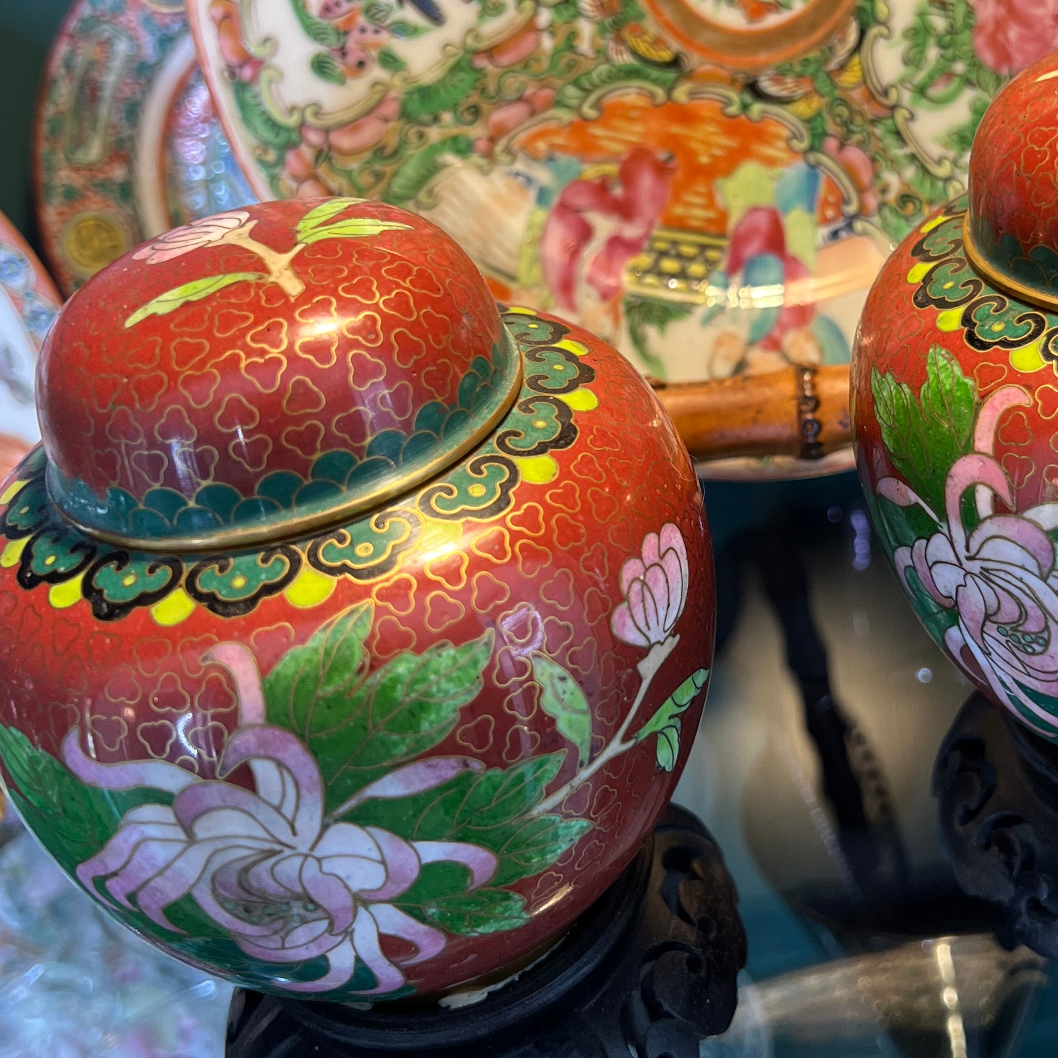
Input: Can you measure the spot at (891, 739) to the domed lid located at (268, 374)? A rough figure will do. Answer in a sentence.
Output: The distance separating the spot at (891, 739) and the domed lid located at (268, 374) is roughly 16 cm.
Input: From where this photo was taken, how far away is the domed lid located at (268, 374)? A rough figure will do. Answer in a sentence.
Output: In this image, the depth of the domed lid located at (268, 374) is roughly 23 cm.
Input: How far do you reckon the spot at (236, 505) is from the spot at (902, 996)? A rough figure will do. Answer in a sentence.
Output: The distance of the spot at (236, 505) from the spot at (902, 996) is about 14 cm.
Input: How far off is the spot at (4, 112) from whoever took this picture? A rough figure will do. Tell me briefly.
Output: The spot at (4, 112) is at a depth of 38 cm.
